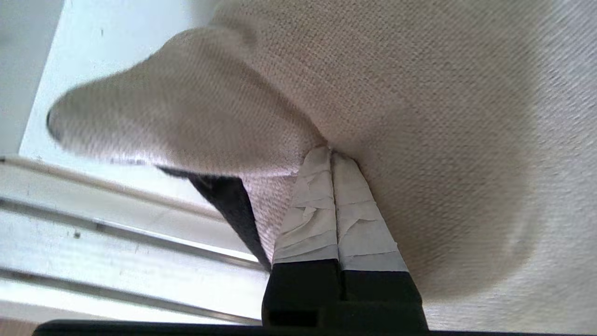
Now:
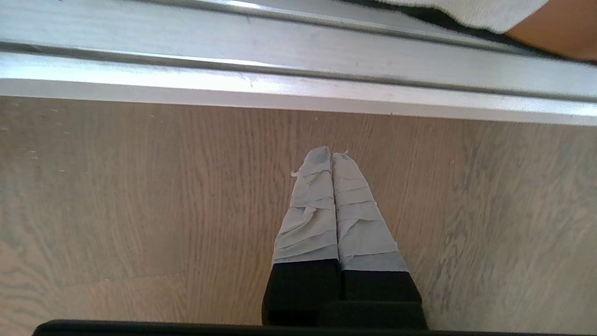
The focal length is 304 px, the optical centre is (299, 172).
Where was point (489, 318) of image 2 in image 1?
out of view
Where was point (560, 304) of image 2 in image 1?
out of view
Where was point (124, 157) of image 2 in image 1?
out of view
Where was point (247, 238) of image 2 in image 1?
out of view
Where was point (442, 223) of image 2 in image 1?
out of view
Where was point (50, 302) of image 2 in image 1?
out of view
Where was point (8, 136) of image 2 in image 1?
out of view
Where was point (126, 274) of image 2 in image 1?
out of view
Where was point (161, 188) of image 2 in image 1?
out of view
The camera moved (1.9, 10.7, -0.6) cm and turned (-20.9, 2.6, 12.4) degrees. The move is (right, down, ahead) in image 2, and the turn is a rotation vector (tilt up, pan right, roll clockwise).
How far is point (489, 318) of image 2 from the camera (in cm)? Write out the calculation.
Match in image 1: out of view, so can't triangulate
Estimated depth: about 63.7 cm
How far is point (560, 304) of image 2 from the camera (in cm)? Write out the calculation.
Match in image 1: out of view, so can't triangulate
Estimated depth: about 71.2 cm
